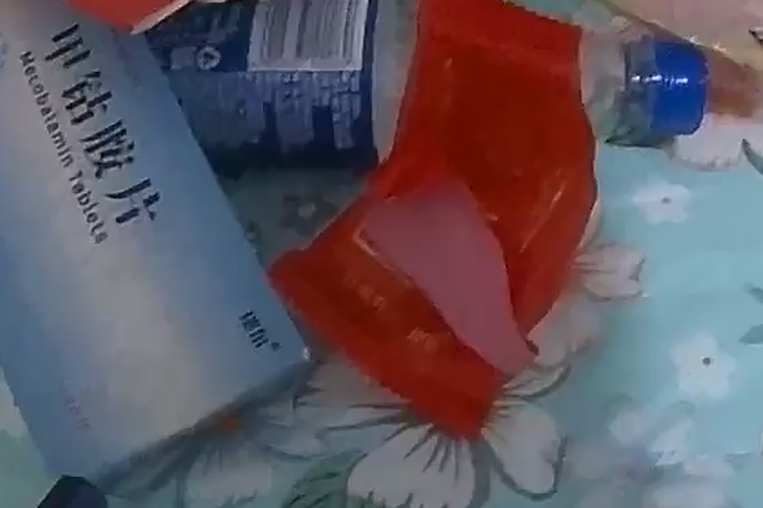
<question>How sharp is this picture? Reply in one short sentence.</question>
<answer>It is rather soft and slightly blurry, with fine details smeared.</answer>
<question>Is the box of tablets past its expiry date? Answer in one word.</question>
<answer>Unknown</answer>
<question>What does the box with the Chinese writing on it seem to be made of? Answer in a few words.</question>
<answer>Thin printed cardboard</answer>
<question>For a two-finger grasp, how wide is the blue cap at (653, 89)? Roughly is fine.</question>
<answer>around 0.03 meters</answer>
